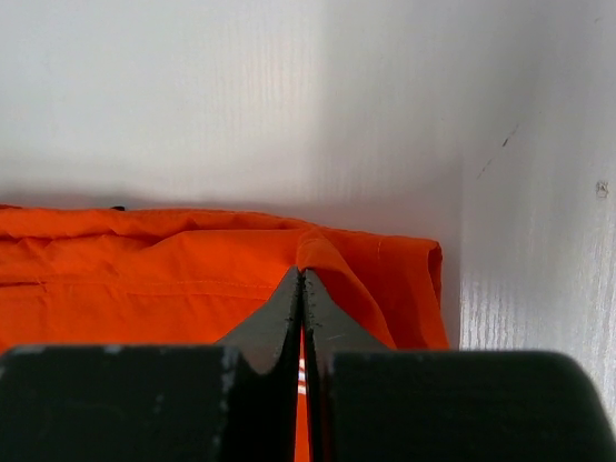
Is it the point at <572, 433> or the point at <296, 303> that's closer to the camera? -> The point at <572, 433>.
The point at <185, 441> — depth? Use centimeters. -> 3.1 centimetres.
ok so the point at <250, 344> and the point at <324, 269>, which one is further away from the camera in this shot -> The point at <324, 269>.
